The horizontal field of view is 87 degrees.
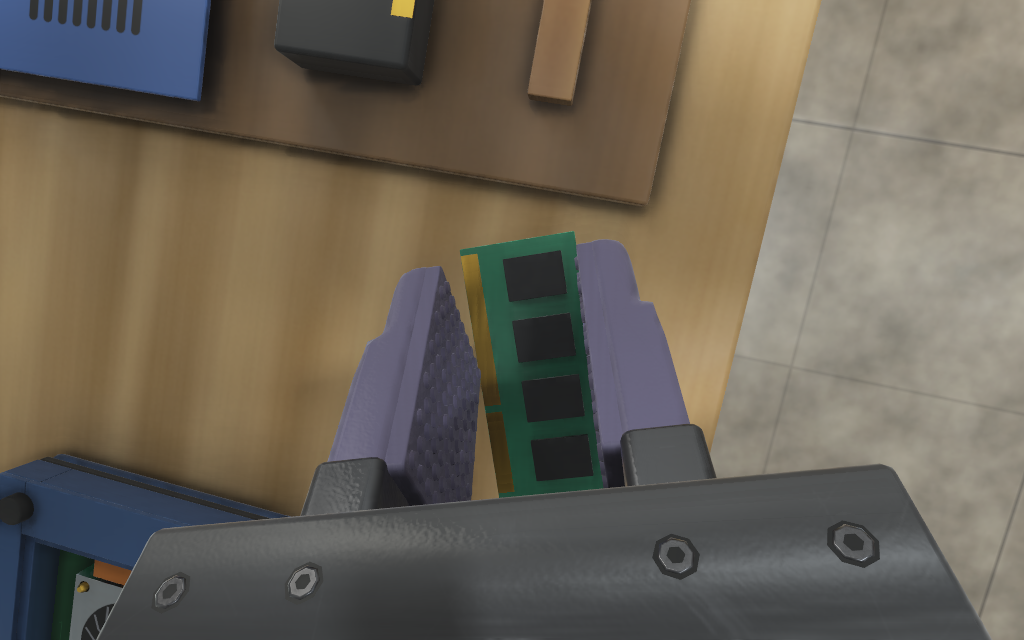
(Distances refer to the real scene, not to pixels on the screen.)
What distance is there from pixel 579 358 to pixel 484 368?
2.5 cm

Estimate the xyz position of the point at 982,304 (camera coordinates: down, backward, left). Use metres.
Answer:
(-0.026, -0.917, -0.797)

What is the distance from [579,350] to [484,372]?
2.6 centimetres

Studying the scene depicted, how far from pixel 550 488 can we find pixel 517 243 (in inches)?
2.57

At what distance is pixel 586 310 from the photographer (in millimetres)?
100

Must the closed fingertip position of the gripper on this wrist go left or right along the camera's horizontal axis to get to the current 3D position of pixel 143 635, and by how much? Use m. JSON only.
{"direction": "left", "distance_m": 0.046}

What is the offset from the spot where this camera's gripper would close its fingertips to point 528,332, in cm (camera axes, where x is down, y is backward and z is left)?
(0.4, -0.8, -0.2)

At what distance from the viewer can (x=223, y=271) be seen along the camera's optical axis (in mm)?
230

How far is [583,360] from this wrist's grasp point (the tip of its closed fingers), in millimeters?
21

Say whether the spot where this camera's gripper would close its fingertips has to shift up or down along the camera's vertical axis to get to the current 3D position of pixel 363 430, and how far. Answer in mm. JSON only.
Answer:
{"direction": "down", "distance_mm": 19}

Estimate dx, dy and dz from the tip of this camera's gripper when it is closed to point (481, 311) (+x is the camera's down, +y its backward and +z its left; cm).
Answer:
(-0.1, -1.0, 1.1)

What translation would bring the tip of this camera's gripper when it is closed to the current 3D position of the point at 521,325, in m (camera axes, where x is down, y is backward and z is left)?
(0.002, -0.008, 0.000)

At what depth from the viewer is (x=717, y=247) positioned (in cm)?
20.2

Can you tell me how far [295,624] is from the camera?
0.200 feet

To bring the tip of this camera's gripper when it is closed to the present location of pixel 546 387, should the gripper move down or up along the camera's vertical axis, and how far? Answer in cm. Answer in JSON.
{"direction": "down", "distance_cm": 1.8}

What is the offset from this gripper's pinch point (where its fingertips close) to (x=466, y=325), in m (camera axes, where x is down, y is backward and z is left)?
(0.003, -0.087, 0.021)

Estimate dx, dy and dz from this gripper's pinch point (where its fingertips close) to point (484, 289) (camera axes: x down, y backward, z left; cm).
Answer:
(-0.7, -1.0, 1.0)

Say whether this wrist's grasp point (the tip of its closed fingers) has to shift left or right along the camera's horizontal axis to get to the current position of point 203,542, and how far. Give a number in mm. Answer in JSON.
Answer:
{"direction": "left", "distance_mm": 43}

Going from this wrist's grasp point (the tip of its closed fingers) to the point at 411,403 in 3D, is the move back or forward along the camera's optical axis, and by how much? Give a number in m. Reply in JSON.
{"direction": "back", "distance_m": 0.039}

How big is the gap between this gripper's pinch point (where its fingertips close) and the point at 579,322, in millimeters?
16
